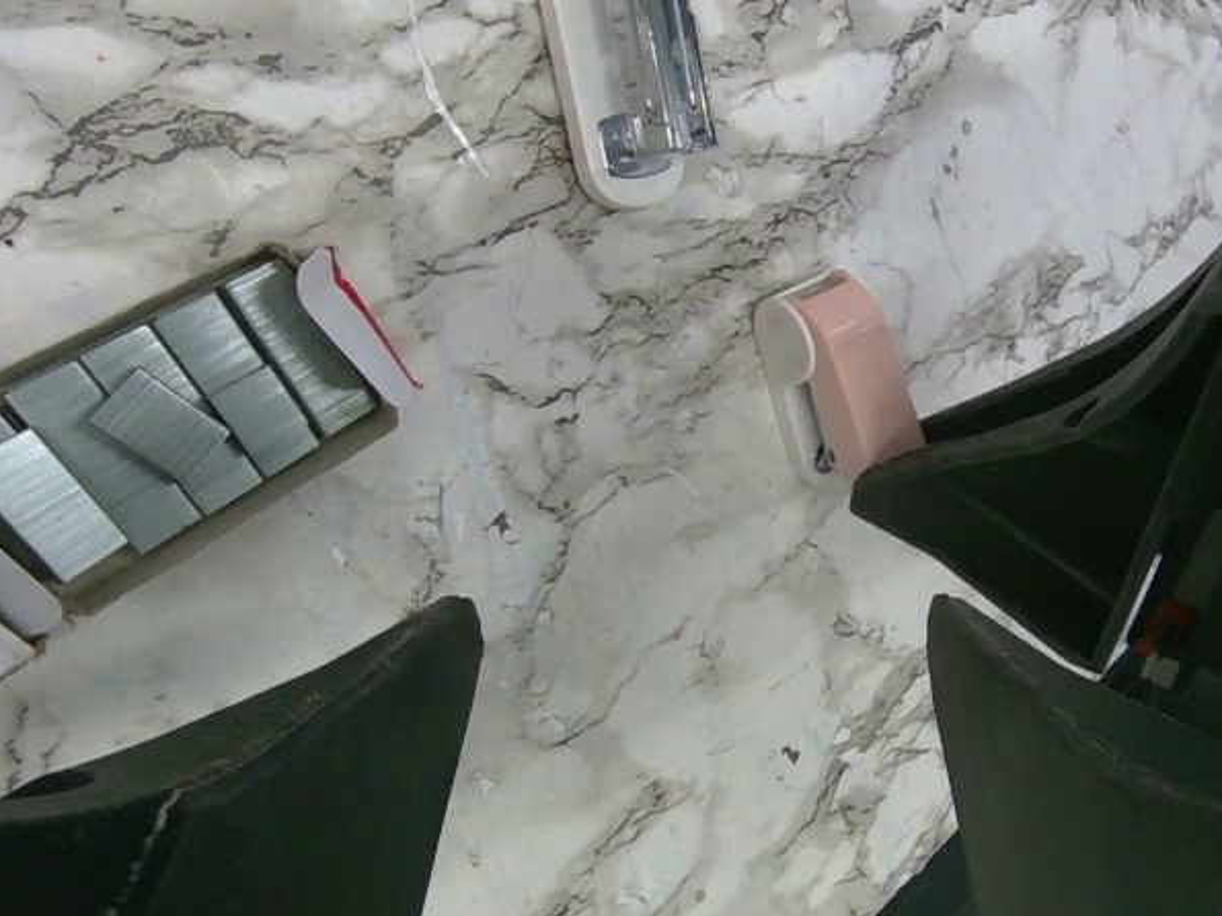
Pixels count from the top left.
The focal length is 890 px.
Need depth of the short block from the camera.
Somewhere near 17.0 cm.
Determine the length of the short block.
1.8 cm or so.
Estimate the short block's real width, not how big it looks in the image.
That'd be about 1.2 cm.
Estimate how far from the lens the staples is.
Depth: 15.7 cm.
Report the depth value at the open tray.
Estimated at 17.0 cm.
